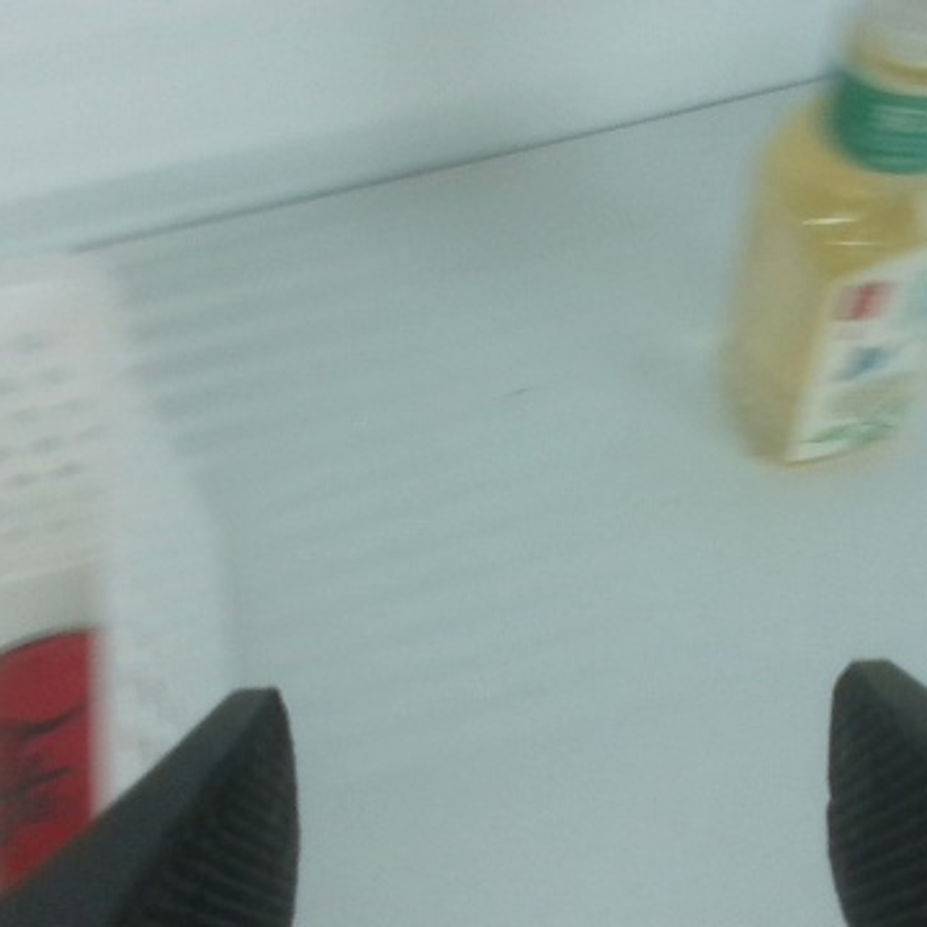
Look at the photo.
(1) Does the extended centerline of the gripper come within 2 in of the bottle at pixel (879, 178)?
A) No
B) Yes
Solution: A)
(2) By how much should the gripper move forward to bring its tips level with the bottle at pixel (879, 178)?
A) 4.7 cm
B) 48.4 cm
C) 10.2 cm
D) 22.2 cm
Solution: D)
